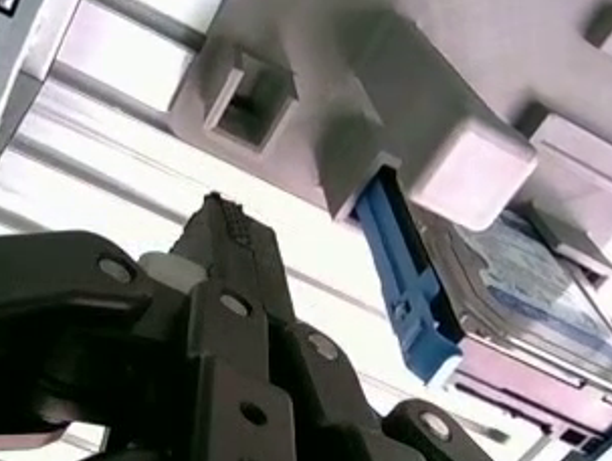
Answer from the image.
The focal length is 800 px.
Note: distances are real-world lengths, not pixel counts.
The spot at pixel (558, 207) to the spot at pixel (287, 195), how far? Tell me briefly.
Best guess: 125 millimeters.
How far away from the viewer does the spot at pixel (558, 207) sit? Tell me briefly.
Looks like 396 millimeters.
Is the spot at pixel (287, 195) out past 200 millimeters from the camera? True or false?
True.
distance from camera to the spot at pixel (251, 223)? Tell me briefly.
158 millimeters from the camera.
Checking: how far is the spot at pixel (170, 387) from my camera right now? Tell me briefly.
Close to 104 millimeters.
camera to the spot at pixel (491, 405) distance pls
Tell me briefly.
About 262 millimeters from the camera.
The spot at pixel (192, 457) — depth? Answer in a sentence.
It's about 80 millimeters away.
90 millimeters — is the spot at pixel (503, 156) closer than that to the camera? True or false?
False.
